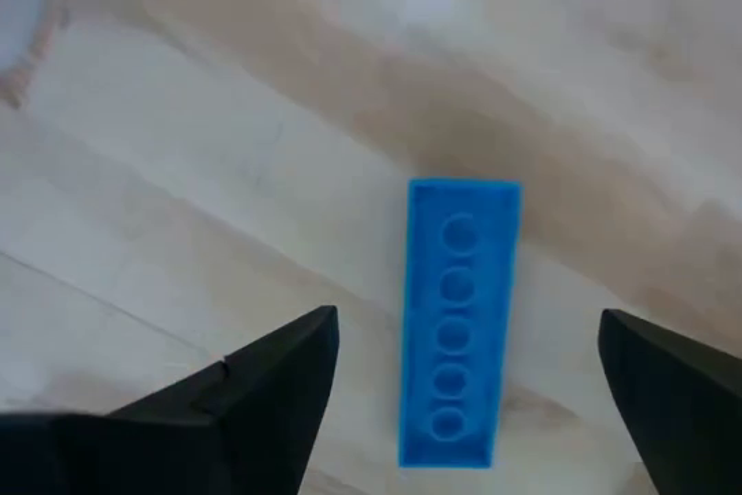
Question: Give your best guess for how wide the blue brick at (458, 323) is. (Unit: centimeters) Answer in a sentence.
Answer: A grasp on the blue brick at (458, 323) requires a jaw opening of about 3.3 centimeters.

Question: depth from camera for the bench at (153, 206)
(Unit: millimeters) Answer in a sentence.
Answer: From the lens, the bench at (153, 206) is about 138 millimeters away.

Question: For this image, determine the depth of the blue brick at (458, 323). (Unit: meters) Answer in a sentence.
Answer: Seen from the camera, the blue brick at (458, 323) lies at a depth of 0.140 meters.

